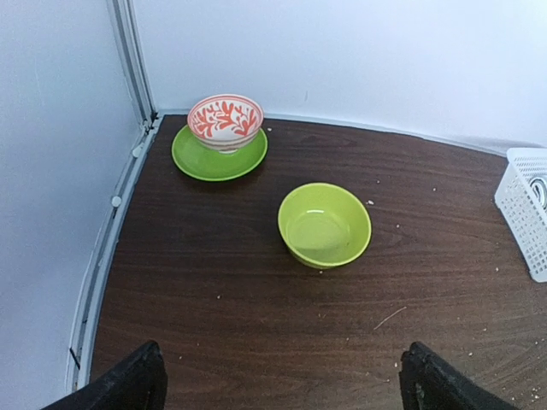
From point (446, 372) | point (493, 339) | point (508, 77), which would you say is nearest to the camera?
point (446, 372)

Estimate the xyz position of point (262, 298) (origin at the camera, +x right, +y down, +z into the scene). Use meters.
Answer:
(-0.021, 0.101, 0.332)

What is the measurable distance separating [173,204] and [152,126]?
0.21 m

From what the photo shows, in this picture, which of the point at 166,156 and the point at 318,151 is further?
the point at 318,151

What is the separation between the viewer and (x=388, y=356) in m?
0.30

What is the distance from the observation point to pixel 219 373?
27.9cm

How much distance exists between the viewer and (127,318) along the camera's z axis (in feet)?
0.98

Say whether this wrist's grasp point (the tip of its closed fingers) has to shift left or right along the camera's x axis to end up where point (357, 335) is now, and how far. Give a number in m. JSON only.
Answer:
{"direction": "right", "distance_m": 0.091}

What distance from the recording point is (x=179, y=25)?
377 millimetres

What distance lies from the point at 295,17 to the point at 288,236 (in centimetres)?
33.1

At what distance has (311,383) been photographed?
0.28 metres

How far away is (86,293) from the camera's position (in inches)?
12.36

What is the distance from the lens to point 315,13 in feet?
1.20

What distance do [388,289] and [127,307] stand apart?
332 mm

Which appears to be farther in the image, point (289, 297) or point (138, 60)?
point (138, 60)

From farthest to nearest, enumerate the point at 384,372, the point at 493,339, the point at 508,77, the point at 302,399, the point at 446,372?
1. the point at 508,77
2. the point at 493,339
3. the point at 384,372
4. the point at 302,399
5. the point at 446,372

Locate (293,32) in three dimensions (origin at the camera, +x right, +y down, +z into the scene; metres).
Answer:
(0.021, -0.287, 0.395)

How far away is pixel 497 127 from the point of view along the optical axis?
51.0 centimetres

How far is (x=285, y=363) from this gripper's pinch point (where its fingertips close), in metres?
0.23

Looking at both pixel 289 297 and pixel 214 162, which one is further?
pixel 214 162

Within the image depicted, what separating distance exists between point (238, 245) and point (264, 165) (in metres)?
0.14

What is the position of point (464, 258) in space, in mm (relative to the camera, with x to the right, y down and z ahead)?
(289, 70, 385)

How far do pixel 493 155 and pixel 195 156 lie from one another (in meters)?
0.65

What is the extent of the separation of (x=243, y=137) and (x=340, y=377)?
332mm

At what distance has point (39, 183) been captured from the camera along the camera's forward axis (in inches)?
9.61

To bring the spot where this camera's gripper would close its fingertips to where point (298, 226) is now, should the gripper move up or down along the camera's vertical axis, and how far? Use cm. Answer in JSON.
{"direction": "up", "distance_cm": 3.6}

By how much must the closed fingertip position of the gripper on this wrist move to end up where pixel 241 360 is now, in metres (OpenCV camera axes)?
(-0.045, 0.110, 0.197)
